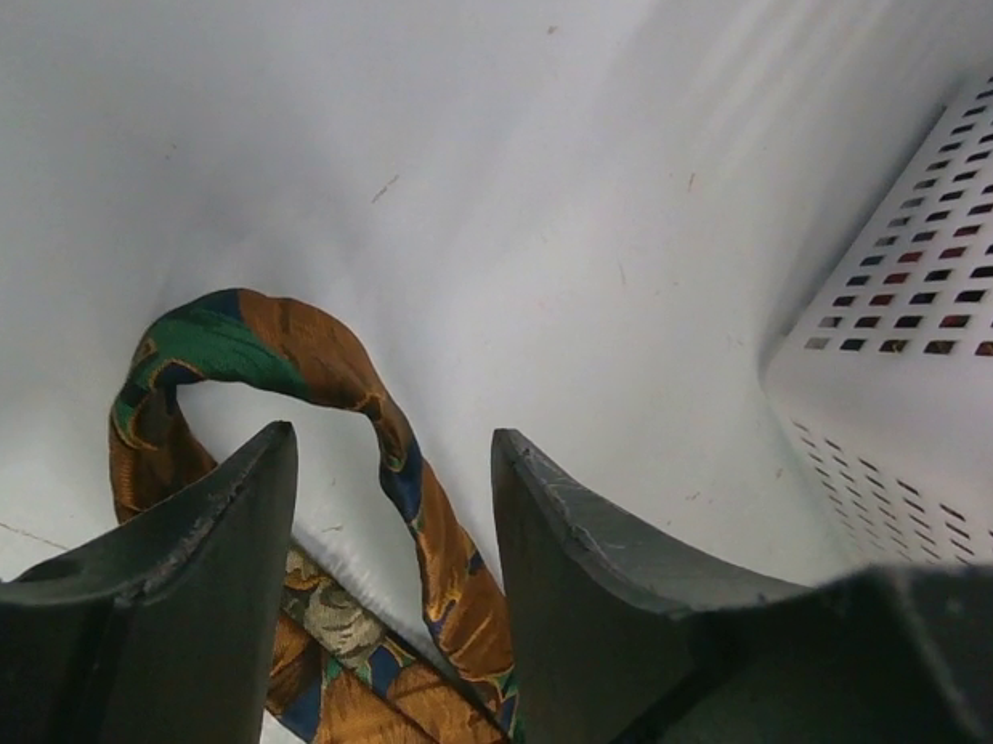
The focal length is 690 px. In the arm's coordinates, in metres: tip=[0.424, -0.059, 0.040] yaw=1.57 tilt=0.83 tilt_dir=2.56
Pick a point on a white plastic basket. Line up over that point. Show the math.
White plastic basket: at (921, 371)
Where the gripper would land: (325, 407)
Error right in the image ≈ 0.171 m
Error up in the image ≈ 0.001 m
Image right, in the arm's axes = (cos(yaw), sin(yaw)) = (cos(1.57), sin(1.57)) = (0.001, 1.000)
Image up, in the arm's axes = (-sin(yaw), cos(yaw)) = (-1.000, 0.001)
Move = error right × image right + error up × image up = 0.171 × (0.001, 1.000) + 0.001 × (-1.000, 0.001) = (-0.001, 0.171) m
Goal = tip + move = (0.424, -0.059) + (-0.001, 0.171) = (0.423, 0.112) m
Distance to move = √((-0.001)² + 0.171²) = 0.171 m
Lined up before the move (within 0.02 m)? 0.171 ≥ 0.02, so no
